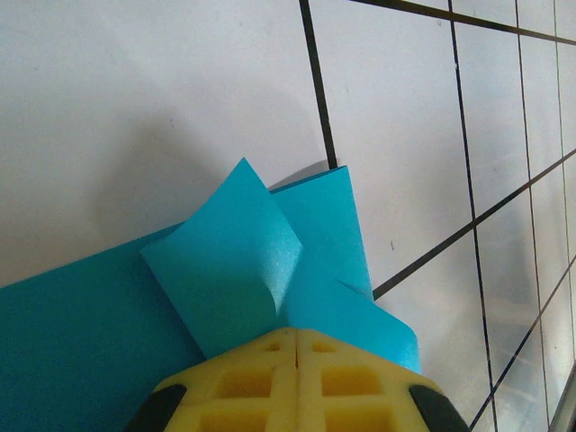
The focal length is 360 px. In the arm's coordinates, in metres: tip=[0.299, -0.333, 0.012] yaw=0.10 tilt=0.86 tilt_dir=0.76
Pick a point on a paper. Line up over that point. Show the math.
Paper: at (234, 261)
Going straight down, the gripper lands at: (281, 343)
Error right in the picture ≈ -0.020 m
Error up in the picture ≈ 0.024 m
Picture right, in the arm's axes = (cos(yaw), sin(yaw)) = (cos(0.10), sin(0.10)) = (0.995, 0.100)
Picture up, in the arm's axes = (-sin(yaw), cos(yaw)) = (-0.100, 0.995)
Move = error right * picture right + error up * picture up = -0.020 * (0.995, 0.100) + 0.024 * (-0.100, 0.995) = (-0.022, 0.022) m
Target = tip + move = (0.299, -0.333) + (-0.022, 0.022) = (0.277, -0.311) m
Distance to move = sqrt((-0.022)^2 + 0.022^2) = 0.031 m
Lined up already (within 0.02 m)? 0.031 >= 0.02, so no
